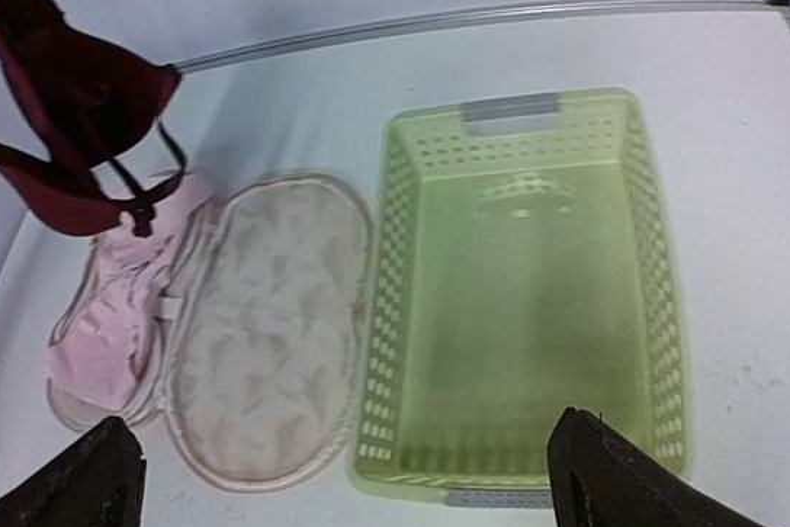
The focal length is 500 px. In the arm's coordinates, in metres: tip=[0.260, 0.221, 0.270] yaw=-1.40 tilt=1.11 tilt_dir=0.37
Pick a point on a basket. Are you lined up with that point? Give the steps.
Basket: pixel (524, 302)
Spot straight below the gripper: (488, 479)
Offset right in the picture ≈ 0.042 m
Offset up in the picture ≈ 0.133 m
Picture right, in the arm's axes = (cos(yaw), sin(yaw)) = (cos(-1.40), sin(-1.40)) = (0.170, -0.985)
Picture up, in the arm's axes = (-sin(yaw), cos(yaw)) = (0.985, 0.170)
Move = offset right × picture right + offset up × picture up = 0.042 × (0.170, -0.985) + 0.133 × (0.985, 0.170) = (0.138, -0.019) m
New position = tip + move = (0.260, 0.221) + (0.138, -0.019) = (0.398, 0.202) m
Length of the move = √(0.138² + (-0.019)²) = 0.139 m
Lined up (within 0.02 m)? 0.139 ≥ 0.02, so no
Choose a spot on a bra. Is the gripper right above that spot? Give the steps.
Bra: pixel (89, 96)
Spot straight below the gripper: (488, 479)
Offset right in the picture ≈ -0.188 m
Offset up in the picture ≈ 0.211 m
Picture right, in the arm's axes = (cos(yaw), sin(yaw)) = (cos(-1.40), sin(-1.40)) = (0.170, -0.985)
Picture up, in the arm's axes = (-sin(yaw), cos(yaw)) = (0.985, 0.170)
Move = offset right × picture right + offset up × picture up = -0.188 × (0.170, -0.985) + 0.211 × (0.985, 0.170) = (0.176, 0.221) m
New position = tip + move = (0.260, 0.221) + (0.176, 0.221) = (0.436, 0.442) m
Length of the move = √(0.176² + 0.221²) = 0.283 m
Lined up (within 0.02 m)? 0.283 ≥ 0.02, so no
